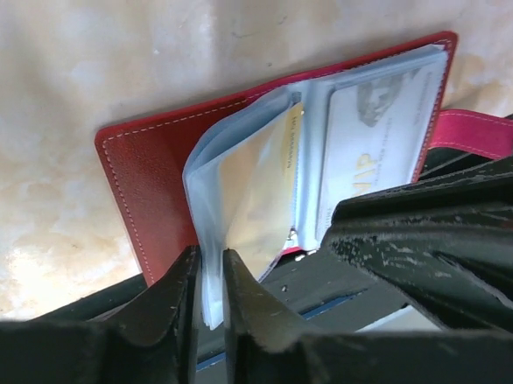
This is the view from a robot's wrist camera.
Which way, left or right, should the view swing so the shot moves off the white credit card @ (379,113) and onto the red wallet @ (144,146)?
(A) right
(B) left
B
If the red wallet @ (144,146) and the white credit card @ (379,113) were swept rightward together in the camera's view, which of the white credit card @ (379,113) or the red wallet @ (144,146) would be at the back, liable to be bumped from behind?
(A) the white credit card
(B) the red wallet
B
